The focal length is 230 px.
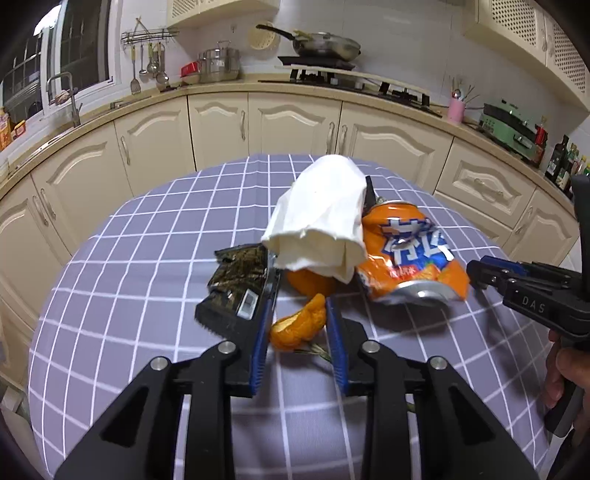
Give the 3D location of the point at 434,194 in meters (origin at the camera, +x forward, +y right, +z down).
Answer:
(0.719, 0.513, -0.195)

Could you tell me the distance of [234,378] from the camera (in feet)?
0.212

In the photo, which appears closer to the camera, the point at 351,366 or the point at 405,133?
the point at 351,366

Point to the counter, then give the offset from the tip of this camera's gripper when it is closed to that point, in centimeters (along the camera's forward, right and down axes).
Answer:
[225,87], offset (66.6, -32.0, -74.7)

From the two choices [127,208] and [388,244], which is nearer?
[388,244]

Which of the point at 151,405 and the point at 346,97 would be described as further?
the point at 346,97

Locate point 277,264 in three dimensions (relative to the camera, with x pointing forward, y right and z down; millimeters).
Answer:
(147, -12, 11)

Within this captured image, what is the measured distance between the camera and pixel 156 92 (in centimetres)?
103.5

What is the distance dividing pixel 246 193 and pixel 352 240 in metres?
0.176

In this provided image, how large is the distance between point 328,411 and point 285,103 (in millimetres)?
924

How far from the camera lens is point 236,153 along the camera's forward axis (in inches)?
39.81

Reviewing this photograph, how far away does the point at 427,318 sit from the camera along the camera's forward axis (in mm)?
151

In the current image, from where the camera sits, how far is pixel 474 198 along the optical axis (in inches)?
25.14

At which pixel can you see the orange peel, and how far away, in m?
(301,327), 0.112 m

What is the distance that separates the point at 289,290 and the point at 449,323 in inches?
5.30

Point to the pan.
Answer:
(325,44)

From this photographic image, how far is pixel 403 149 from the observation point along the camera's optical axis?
0.680 metres

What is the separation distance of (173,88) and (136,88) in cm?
33.0

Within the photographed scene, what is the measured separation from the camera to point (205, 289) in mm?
161

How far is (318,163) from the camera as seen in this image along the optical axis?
17.0 centimetres
